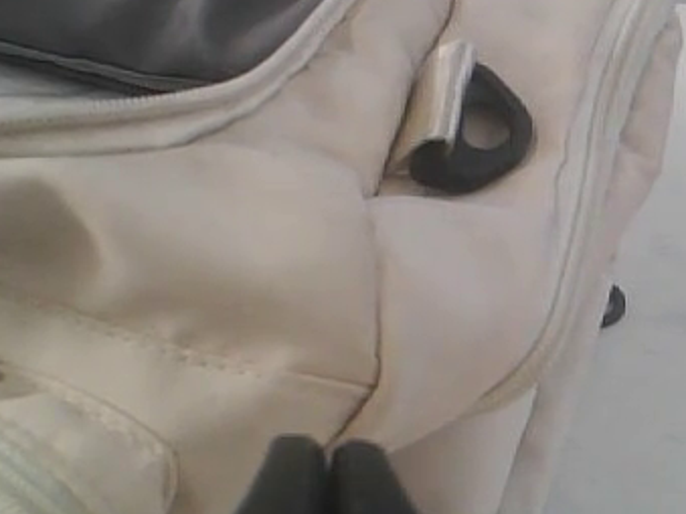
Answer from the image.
Q1. What depth would a depth sensor at the camera report for the duffel bag located at (191, 251) in centimetres? Round it. Reply in plain English.
A1. I'd estimate 17 cm.

Q2. Between pixel (500, 464) and pixel (682, 247), how much farther out is the latter in centimetres? Round it. Reply in plain English.
A2. It's 15 cm farther away.

Q3. Which lies at a shorter distance from the camera: pixel (92, 247) or pixel (253, 73)? Reply in plain English.
A3. pixel (92, 247)

Q4. Pixel (440, 288) is how far from the camera in centimetres? Round it. Reply in plain English.
A4. Roughly 19 cm from the viewpoint.

Q5. Check whether the distance from the camera to pixel (494, 482) exceeds 14 cm. (yes/no)
A5. Yes.

Q6. I want to know how far the duffel bag located at (191, 251) is from pixel (302, 7). I need it in centimetres. Round it. Reply in plain English.
A6. Approximately 19 cm.

